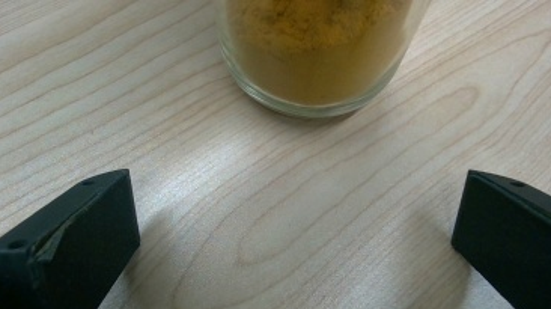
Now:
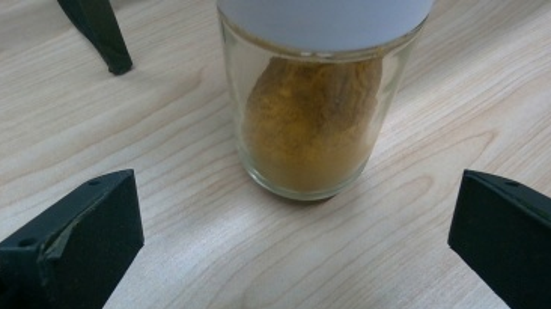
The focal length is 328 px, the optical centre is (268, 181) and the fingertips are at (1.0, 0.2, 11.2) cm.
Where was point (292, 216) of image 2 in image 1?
[300, 141]
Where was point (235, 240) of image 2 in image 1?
[224, 174]
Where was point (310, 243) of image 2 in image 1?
[325, 175]
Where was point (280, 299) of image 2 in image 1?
[288, 248]
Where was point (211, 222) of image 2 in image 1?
[191, 152]
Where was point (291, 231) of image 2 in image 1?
[298, 160]
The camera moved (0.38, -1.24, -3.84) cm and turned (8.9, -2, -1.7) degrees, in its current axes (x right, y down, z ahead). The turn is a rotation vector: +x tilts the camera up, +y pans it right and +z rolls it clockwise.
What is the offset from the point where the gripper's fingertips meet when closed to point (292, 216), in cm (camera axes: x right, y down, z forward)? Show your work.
In image 1: (300, 141)
Lens distortion: small
Without the rotation = (300, 141) rotated by (-8.9, 2, 1.7) degrees = (312, 193)
Disparity in y = 193 - 216 = -23 px
Pixels from centre = 193 - 181 = 12 px
Depth = (focal length · move down - pixels from centre · move ahead) / disparity = (328 · (-1.24) - 12 · (-3.84)) / (-23) = (-406.72 - (-46.08)) / (-23) = -360.64 / (-23) = 15.7 cm
Right of the camera = (x - centre x) · depth / focal length = (292 - 268) · 15.7 / 328 = 1.1 cm
Down from the camera = (y - centre y) · depth / focal length = (216 - 181) · 15.7 / 328 = 1.7 cm
From the fingertips = (right, down, depth) - fingertips = (1.1, 1.7, 15.7) - (1.0, 0.2, 11.2) = (0.1, 1.5, 4.5) cm
Between the fingers? no
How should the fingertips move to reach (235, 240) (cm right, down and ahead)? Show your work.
In image 1: (224, 174)
Lens distortion: small
Without the rotation = (224, 174) rotated by (-8.9, 2, 1.7) degrees = (235, 224)
Disparity in y = 224 - 240 = -16 px
Pixels from centre = 224 - 181 = 43 px
Depth = (focal length · move down - pixels from centre · move ahead) / disparity = (328 · (-1.24) - 43 · (-3.84)) / (-16) = (-406.72 - (-165.12)) / (-16) = -241.6 / (-16) = 15.1 cm
Right of the camera = (x - centre x) · depth / focal length = (235 - 268) · 15.1 / 328 = -1.5 cm
Down from the camera = (y - centre y) · depth / focal length = (240 - 181) · 15.1 / 328 = 2.7 cm
From the fingertips = (right, down, depth) - fingertips = (-1.5, 2.7, 15.1) - (1.0, 0.2, 11.2) = (-2.5, 2.5, 3.9) cm
Between the fingers? no
